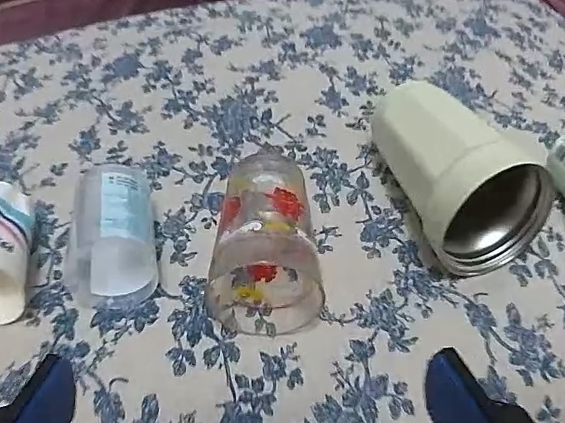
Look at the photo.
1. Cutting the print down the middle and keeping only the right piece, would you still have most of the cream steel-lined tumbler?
yes
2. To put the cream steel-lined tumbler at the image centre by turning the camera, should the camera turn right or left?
right
